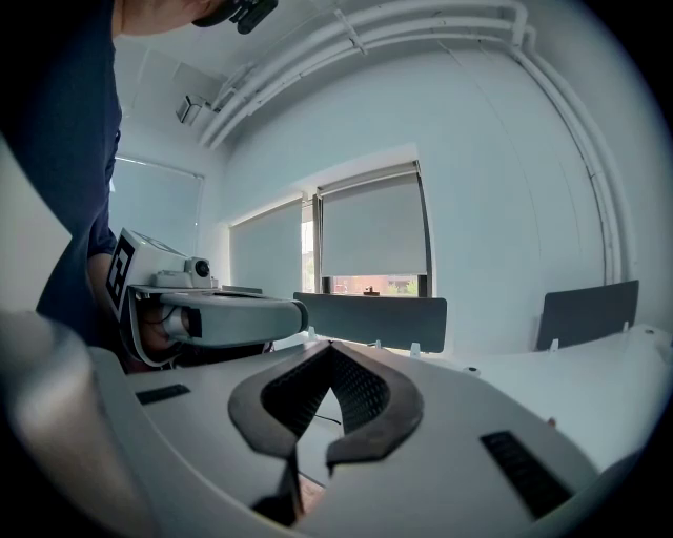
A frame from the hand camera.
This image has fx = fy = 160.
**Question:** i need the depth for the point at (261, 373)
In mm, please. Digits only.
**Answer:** 64

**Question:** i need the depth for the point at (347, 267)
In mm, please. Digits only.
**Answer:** 1063

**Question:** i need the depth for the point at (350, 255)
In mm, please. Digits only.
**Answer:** 1053

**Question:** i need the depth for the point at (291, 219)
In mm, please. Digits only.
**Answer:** 1251

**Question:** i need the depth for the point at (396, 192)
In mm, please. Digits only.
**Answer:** 899

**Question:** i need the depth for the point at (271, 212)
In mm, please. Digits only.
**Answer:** 1386

